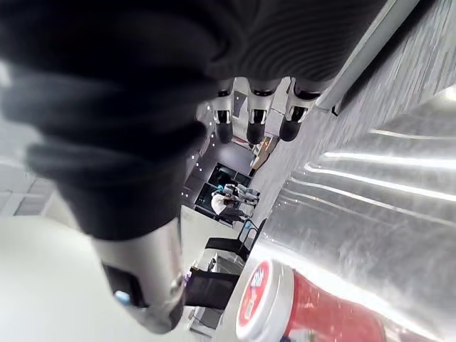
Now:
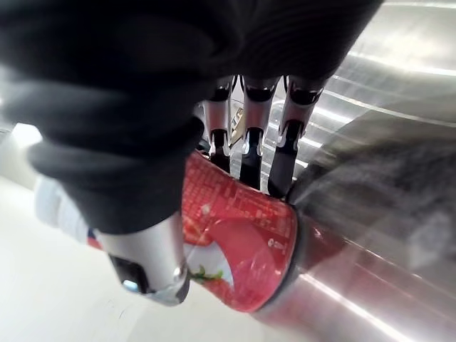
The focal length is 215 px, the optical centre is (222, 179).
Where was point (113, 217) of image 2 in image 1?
on the gripper
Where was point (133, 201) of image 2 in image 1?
on the gripper
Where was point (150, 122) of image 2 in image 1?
on the gripper
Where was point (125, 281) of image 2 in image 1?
on the gripper
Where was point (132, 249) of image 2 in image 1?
on the gripper
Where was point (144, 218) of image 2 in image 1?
on the gripper
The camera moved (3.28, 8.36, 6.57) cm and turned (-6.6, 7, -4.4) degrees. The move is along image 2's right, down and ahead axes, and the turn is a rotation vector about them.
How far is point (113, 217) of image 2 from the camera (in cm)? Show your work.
Match in image 1: it moves with the camera, so can't triangulate
Depth ≈ 6.2 cm
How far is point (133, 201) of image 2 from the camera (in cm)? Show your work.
Match in image 1: it moves with the camera, so can't triangulate
Depth ≈ 6.0 cm
